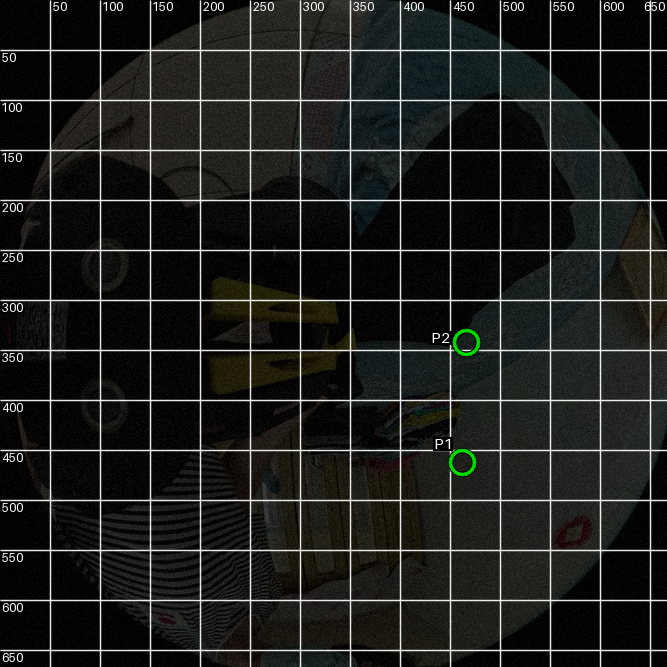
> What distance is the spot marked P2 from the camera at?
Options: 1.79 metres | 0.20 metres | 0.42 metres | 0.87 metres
0.87 metres
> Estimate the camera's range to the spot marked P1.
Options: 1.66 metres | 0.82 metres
1.66 metres
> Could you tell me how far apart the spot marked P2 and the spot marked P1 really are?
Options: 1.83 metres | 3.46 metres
1.83 metres
